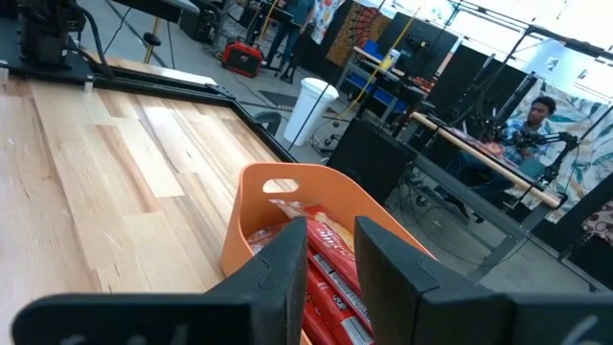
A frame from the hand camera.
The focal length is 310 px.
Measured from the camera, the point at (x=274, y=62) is 5.00 m away.
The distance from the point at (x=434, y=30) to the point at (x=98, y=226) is 2.90 m.
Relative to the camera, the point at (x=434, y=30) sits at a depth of 2.59 m.
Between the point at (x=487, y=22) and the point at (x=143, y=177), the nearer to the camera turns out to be the point at (x=143, y=177).
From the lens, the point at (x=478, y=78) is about 3.27 m away.
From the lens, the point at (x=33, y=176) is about 0.34 m away.
